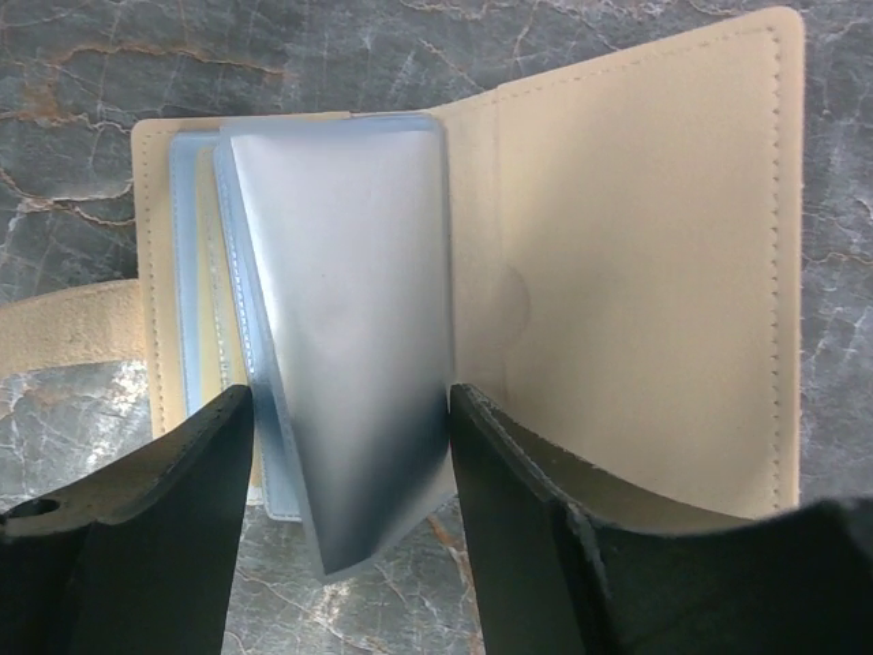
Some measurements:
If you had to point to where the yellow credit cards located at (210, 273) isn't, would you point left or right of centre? right
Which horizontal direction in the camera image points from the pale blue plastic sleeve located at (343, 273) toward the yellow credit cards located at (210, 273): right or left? left
